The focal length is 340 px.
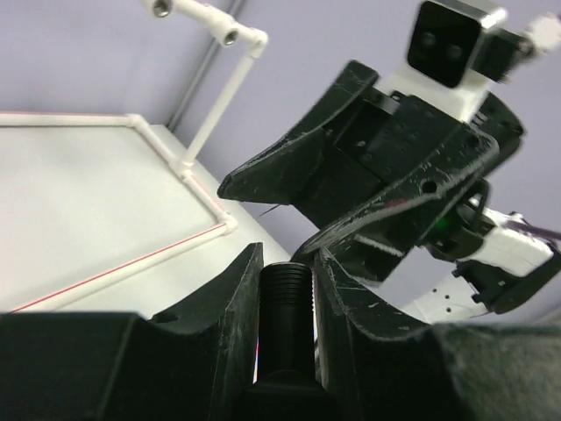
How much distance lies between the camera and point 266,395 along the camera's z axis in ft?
0.261

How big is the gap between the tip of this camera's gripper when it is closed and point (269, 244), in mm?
749

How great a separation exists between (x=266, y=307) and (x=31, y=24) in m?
0.723

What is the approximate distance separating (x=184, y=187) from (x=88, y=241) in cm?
30.3

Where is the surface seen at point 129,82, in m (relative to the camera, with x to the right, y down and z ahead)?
(-0.378, -0.313, 0.825)

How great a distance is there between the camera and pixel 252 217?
93.4cm

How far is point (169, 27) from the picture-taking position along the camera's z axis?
2.603 ft

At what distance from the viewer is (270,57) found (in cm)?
86.8

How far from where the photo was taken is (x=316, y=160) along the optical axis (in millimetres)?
218

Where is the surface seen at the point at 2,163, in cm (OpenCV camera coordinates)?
(-48.5, -8.2, 58.1)

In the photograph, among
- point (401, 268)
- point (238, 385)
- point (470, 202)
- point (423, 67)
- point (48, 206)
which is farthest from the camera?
point (401, 268)

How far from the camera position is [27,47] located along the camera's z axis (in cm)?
60.4

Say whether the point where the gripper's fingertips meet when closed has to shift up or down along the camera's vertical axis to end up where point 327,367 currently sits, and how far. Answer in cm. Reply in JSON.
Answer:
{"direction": "down", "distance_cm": 2.2}

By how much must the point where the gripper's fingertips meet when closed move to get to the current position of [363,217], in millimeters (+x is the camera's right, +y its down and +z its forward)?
(35, -16, 8)

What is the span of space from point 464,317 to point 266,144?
632 mm

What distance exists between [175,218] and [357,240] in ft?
2.085

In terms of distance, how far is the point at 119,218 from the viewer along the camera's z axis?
65.2 cm

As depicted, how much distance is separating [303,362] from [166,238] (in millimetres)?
631

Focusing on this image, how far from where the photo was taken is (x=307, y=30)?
81.4 cm

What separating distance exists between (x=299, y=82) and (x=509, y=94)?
456mm

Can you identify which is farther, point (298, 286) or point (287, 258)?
point (287, 258)

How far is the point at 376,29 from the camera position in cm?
74.9

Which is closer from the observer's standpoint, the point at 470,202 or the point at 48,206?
the point at 470,202

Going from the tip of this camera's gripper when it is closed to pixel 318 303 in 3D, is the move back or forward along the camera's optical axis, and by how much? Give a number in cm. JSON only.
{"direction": "back", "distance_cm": 3.4}

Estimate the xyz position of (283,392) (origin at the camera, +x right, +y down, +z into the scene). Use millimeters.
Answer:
(0, 43, 81)

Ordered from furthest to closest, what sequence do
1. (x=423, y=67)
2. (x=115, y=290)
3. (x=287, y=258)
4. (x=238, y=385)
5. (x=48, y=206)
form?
(x=287, y=258), (x=48, y=206), (x=115, y=290), (x=423, y=67), (x=238, y=385)

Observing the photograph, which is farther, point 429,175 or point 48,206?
point 48,206
